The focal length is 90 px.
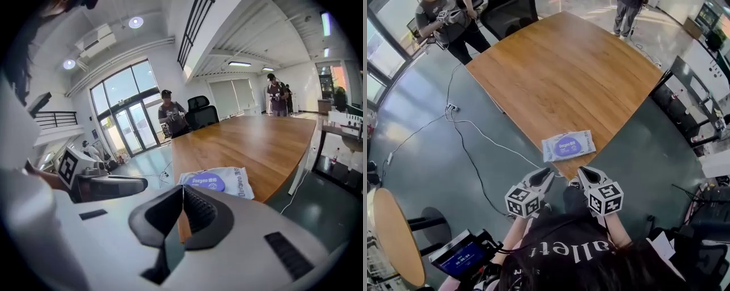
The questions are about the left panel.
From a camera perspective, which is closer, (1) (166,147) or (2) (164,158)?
(2) (164,158)

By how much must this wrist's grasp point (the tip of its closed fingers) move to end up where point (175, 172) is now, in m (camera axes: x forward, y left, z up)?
(0.267, 0.022, -0.078)

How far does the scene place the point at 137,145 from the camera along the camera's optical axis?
4.20 meters

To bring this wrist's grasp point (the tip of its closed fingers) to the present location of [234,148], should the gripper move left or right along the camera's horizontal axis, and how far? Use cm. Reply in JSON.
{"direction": "right", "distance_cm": 25.8}

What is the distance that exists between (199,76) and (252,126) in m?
4.34

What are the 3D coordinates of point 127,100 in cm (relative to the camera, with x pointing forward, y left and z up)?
(357.9, 268.4, 210.9)

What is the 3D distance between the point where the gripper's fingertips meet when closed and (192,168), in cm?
26.2

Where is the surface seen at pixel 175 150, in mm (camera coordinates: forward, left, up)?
(646, 50, -52)

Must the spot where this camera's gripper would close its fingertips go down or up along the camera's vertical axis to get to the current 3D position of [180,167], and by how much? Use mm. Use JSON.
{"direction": "down", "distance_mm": 63}

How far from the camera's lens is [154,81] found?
351.0 cm

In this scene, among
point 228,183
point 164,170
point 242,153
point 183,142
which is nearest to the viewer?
point 228,183

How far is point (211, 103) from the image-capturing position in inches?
152.30

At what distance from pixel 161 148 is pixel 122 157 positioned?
2199 millimetres

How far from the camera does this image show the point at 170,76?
3326mm

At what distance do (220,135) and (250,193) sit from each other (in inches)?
19.60

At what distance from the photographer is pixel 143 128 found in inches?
160.10

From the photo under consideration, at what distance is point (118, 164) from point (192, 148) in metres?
4.76

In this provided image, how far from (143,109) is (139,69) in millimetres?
2069

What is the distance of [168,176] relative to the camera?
172.4cm

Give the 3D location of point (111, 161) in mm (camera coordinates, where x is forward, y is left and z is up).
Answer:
(3580, 3584, -926)

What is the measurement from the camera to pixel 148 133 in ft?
13.62

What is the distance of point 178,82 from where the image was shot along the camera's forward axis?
3445 mm

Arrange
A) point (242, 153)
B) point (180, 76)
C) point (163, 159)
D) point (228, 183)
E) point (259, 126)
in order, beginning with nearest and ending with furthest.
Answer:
point (228, 183) < point (242, 153) < point (259, 126) < point (163, 159) < point (180, 76)

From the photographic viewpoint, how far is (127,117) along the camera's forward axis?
12.502ft

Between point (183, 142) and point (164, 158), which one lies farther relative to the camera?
point (164, 158)

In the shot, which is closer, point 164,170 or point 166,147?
point 164,170

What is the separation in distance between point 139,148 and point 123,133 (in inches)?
45.52
